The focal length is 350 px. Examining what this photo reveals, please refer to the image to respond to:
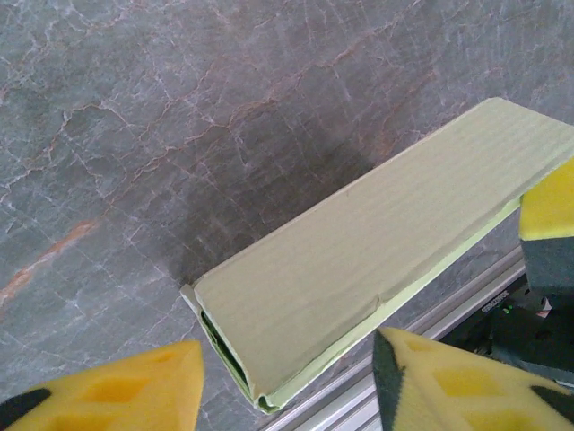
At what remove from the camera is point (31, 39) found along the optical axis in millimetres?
136

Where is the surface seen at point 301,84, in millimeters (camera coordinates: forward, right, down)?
(201, 11, -75)

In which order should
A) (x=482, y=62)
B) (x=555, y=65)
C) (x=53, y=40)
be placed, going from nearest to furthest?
(x=53, y=40)
(x=482, y=62)
(x=555, y=65)

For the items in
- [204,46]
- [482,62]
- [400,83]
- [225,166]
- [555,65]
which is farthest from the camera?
[555,65]

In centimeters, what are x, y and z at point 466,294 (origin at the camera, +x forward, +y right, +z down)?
(35.9, 18.9, 8.0)

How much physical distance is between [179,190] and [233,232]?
0.131ft

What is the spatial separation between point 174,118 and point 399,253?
0.122 metres

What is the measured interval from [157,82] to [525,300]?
17.58 inches

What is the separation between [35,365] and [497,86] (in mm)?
370

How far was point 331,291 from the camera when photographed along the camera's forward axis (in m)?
0.111

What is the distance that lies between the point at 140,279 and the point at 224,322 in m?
0.095

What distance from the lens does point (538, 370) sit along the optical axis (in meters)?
0.323

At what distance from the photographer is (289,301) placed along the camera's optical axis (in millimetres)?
110

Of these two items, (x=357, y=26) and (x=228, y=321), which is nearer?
(x=228, y=321)

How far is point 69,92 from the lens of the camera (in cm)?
14.7

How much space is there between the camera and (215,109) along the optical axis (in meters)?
0.180

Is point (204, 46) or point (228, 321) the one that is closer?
point (228, 321)

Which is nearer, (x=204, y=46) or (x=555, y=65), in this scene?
(x=204, y=46)

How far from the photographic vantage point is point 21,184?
14.7 centimetres

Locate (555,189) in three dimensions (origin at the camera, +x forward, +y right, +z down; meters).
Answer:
(0.137, 0.107, -0.011)

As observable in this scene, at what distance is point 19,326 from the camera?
0.161 m

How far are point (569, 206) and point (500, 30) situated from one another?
0.211m

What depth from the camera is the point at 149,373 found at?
74mm
